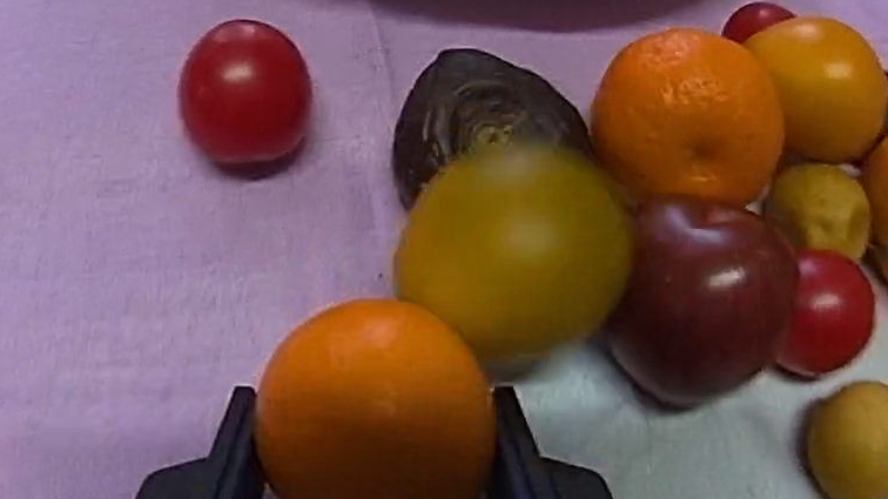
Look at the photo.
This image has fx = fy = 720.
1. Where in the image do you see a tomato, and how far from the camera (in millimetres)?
column 243, row 92, 150mm
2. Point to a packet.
not in view
